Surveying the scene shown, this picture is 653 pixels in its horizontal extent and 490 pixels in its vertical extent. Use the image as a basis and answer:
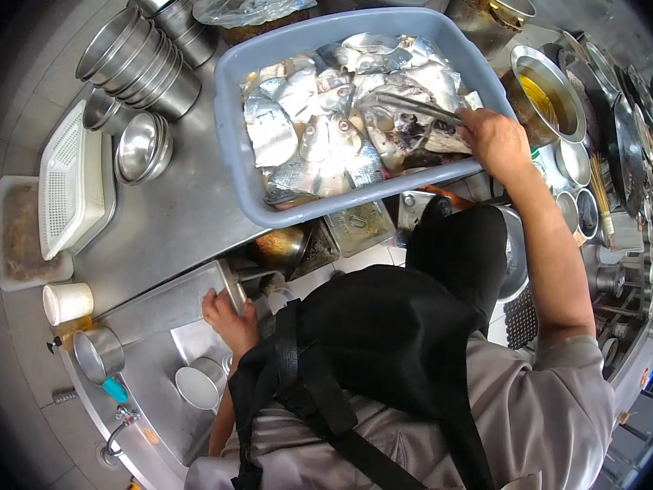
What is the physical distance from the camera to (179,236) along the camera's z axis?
48.8 cm

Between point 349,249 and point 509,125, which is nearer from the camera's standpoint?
point 509,125

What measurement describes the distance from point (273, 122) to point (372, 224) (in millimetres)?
647

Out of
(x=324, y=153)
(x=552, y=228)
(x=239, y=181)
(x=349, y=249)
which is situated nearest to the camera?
(x=552, y=228)

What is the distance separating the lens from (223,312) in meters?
0.444

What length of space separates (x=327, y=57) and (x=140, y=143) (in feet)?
1.536

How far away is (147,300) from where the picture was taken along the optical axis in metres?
0.499

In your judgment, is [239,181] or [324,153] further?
[324,153]

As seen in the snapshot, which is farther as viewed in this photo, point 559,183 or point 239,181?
point 559,183

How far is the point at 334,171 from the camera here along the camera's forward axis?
38.5cm

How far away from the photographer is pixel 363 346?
0.218 meters

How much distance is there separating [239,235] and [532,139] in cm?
76.1

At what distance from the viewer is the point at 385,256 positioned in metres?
1.291

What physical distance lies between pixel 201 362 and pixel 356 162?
3.080 ft

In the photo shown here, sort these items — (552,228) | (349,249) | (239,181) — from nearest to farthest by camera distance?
(552,228) → (239,181) → (349,249)

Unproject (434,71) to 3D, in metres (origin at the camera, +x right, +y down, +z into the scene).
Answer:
(0.204, -0.329, 0.355)

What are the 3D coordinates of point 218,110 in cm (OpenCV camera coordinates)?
(-17.9, -22.2, 34.0)

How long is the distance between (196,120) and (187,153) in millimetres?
90

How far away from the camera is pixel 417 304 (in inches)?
9.65

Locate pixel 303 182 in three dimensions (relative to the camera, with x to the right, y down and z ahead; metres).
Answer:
(-0.037, -0.101, 0.391)

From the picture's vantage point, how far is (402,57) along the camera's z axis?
0.351m

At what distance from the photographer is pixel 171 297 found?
50.1 cm

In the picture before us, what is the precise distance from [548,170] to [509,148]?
511 millimetres
